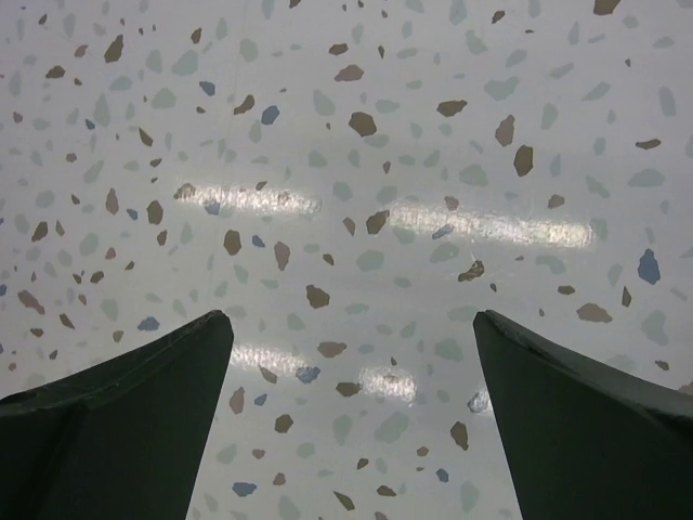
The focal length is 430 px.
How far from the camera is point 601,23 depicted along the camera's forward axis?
27.1 cm

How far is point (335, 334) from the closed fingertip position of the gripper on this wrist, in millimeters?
159

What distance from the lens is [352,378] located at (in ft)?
0.994

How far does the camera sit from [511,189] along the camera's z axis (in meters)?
0.282

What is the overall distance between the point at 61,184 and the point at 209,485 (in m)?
0.273

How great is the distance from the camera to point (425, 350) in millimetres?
293

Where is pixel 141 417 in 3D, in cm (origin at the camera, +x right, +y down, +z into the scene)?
(-4.4, 3.1, 8.7)

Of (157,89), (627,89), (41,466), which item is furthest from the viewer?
(157,89)

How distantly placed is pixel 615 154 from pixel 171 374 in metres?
0.287

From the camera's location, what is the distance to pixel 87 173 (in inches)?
13.65

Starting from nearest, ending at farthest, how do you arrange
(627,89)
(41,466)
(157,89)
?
(41,466), (627,89), (157,89)

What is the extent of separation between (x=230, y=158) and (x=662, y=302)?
311 mm

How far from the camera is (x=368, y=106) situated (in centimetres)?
30.1

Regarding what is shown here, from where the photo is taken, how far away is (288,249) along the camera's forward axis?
312 millimetres

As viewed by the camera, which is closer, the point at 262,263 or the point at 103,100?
the point at 262,263

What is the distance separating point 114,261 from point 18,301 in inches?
3.96

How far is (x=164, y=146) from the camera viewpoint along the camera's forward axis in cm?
33.3

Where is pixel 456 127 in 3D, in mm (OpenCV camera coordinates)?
(69, -95, 289)

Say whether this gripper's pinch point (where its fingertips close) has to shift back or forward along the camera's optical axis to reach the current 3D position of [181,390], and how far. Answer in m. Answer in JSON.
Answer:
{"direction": "back", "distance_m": 0.043}

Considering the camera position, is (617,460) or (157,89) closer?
(617,460)

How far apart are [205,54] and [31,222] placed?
20.5 centimetres

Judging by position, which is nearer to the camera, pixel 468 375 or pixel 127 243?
pixel 468 375

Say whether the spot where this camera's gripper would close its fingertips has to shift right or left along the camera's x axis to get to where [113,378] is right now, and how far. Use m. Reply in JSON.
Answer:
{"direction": "left", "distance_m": 0.047}

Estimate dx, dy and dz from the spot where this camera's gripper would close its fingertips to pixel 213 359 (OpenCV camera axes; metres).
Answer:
(-0.042, 0.010, -0.019)

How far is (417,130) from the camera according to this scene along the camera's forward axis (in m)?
0.294

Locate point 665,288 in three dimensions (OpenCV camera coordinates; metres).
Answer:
(0.195, 0.014, 0.264)

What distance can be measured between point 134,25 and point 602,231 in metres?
0.383
